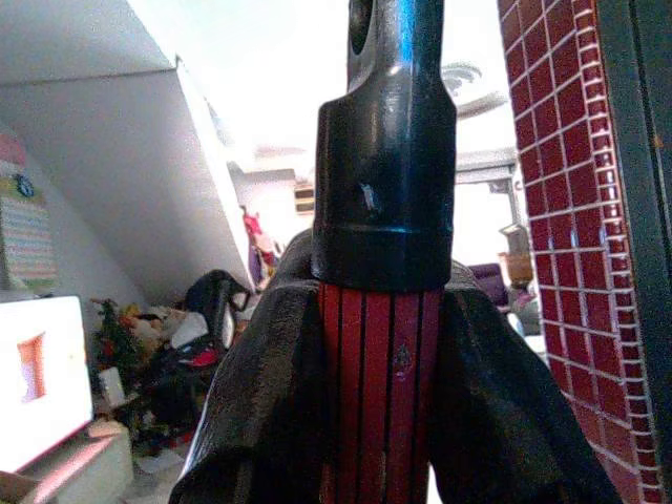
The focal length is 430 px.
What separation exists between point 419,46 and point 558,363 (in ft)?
1.94

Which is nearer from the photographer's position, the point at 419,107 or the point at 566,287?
the point at 419,107

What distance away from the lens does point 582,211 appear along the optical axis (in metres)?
0.47

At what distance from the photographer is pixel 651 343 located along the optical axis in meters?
0.43

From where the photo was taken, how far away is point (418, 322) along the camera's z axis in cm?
6.4

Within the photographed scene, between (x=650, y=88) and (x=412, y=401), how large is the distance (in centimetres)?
51.6

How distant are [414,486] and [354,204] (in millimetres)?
48

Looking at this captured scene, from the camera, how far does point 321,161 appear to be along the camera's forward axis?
66 millimetres

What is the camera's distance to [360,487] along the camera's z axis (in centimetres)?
7.0

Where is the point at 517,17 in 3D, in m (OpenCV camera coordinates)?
(0.235, -0.310, 0.559)

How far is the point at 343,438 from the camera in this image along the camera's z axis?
69mm

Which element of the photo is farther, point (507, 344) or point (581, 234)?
point (581, 234)

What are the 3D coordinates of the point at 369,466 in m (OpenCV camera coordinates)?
(0.005, 0.035, 0.069)

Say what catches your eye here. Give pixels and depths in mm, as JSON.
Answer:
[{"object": "red ribbed handle", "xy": [378, 378], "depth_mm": 65}]

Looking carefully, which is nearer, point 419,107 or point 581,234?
point 419,107

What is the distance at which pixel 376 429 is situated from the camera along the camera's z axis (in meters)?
0.07

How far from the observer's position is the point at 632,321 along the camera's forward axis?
435 millimetres

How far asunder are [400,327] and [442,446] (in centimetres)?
1.9
